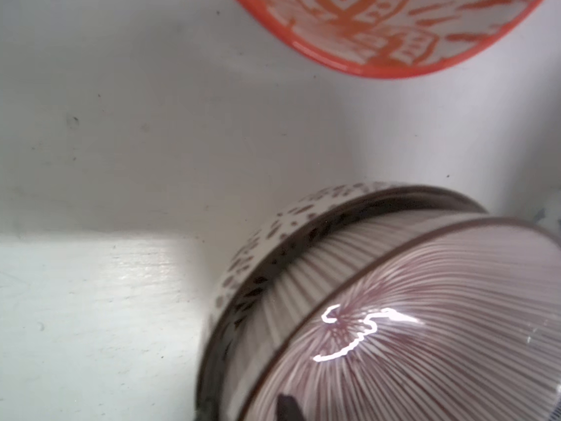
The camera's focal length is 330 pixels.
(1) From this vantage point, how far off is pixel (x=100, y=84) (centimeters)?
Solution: Approximately 10.4 cm.
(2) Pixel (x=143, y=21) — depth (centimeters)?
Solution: Approximately 10.3 cm.
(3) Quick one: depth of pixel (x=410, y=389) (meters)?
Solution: Approximately 0.139 m.
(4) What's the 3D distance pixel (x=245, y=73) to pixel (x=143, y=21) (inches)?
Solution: Approximately 1.4 in.
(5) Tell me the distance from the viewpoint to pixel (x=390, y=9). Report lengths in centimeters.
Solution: Approximately 10.4 cm.
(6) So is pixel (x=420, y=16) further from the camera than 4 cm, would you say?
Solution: Yes.
